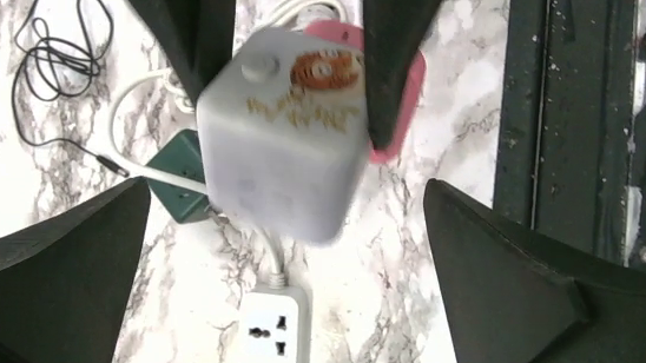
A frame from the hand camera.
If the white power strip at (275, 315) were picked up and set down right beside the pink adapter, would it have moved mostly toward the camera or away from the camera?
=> toward the camera
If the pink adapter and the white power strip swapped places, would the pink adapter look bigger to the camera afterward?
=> no
